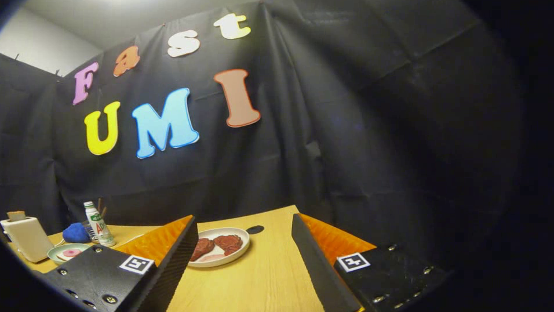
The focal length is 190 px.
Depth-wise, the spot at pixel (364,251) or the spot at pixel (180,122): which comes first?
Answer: spot at pixel (364,251)
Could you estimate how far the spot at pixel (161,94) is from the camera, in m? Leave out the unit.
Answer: 0.577
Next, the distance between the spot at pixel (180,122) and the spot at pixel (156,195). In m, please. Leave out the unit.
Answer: 0.322
